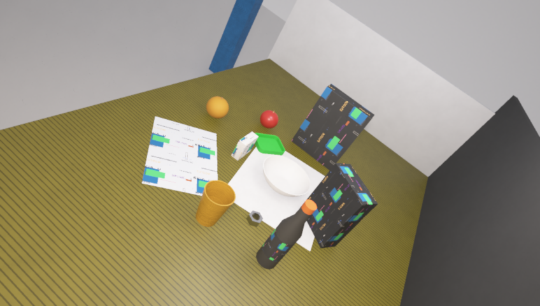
Is the tray near (269, 145) nearer to the camera than the box near (339, 205), or the other way round?
A: the box
B: the tray
A
What's the depth of the bottle near (284, 236) in this frame?
A: 792 mm
B: 1364 mm
A
The nut near (253, 220) — depth?
A: 937 mm
B: 2052 mm
C: 427 mm
D: 195 mm
A
Pixel (377, 63) vs pixel (106, 176): is the first one nearer the camera?
A: Yes
B: No
B
Depth-wise, which is further back, pixel (269, 254) or pixel (243, 202)?
A: pixel (269, 254)
B: pixel (243, 202)
B
At what distance from the camera does pixel (456, 225) appear?
A: 1036 mm
B: 554 mm
A
I'd like the distance from the camera to pixel (35, 131).
A: 849 mm
B: 1618 mm
A
